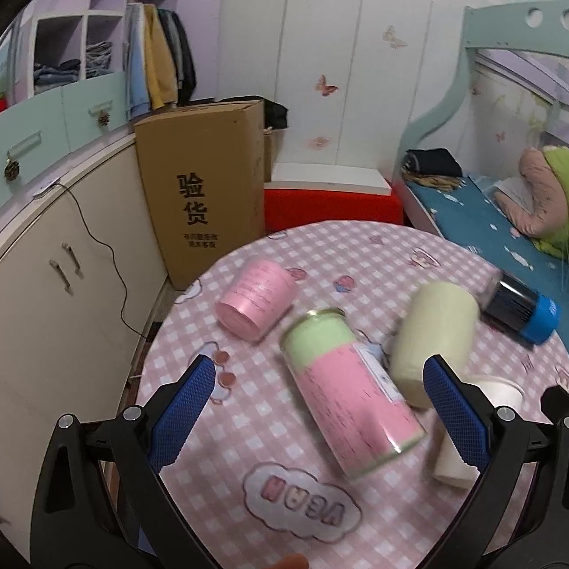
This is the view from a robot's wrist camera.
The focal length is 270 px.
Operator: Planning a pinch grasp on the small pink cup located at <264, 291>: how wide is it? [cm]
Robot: Around 5.8 centimeters, I'd say.
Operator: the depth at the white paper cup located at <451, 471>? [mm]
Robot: Roughly 145 millimeters.
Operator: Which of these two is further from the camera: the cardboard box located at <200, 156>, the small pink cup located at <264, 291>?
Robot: That's the cardboard box.
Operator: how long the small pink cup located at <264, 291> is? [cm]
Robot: around 8.3 centimeters
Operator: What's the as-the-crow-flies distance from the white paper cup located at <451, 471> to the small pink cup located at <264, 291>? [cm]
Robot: About 22.6 centimeters, straight-line.
